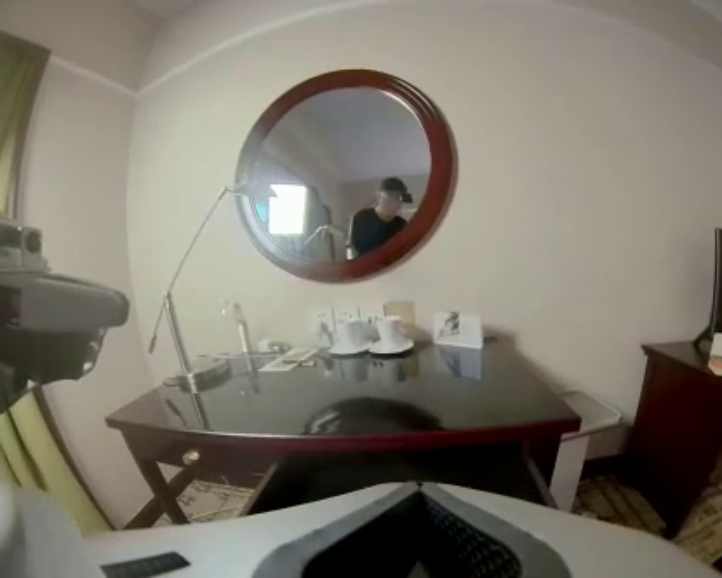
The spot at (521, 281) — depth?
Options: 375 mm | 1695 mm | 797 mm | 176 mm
797 mm
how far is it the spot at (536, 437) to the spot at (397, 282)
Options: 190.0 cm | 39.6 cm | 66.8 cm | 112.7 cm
66.8 cm
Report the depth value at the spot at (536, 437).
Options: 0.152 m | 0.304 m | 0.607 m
0.304 m
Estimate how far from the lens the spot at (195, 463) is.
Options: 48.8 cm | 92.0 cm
48.8 cm
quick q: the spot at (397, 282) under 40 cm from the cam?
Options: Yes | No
No
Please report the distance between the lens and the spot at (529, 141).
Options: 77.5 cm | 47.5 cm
77.5 cm
